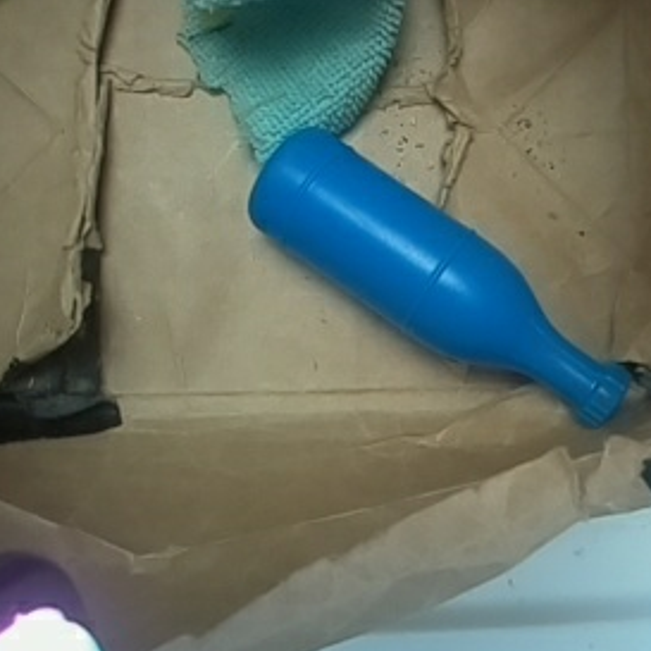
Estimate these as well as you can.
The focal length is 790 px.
Query: Could you tell me the width of the blue bottle seen at x=404, y=256? Use a full sentence.
Result: For the blue bottle seen at x=404, y=256, the width is 3.1cm.
Query: Estimate the distance between the camera and the blue bottle seen at x=404, y=256. Use a full sentence.
Result: Measured from the camera, the blue bottle seen at x=404, y=256 is 20.7cm away.
Query: Measure the blue bottle seen at x=404, y=256 for me, longest side. Use a full sentence.
Result: The real-world length of the blue bottle seen at x=404, y=256 comes to approximately 11.5cm.
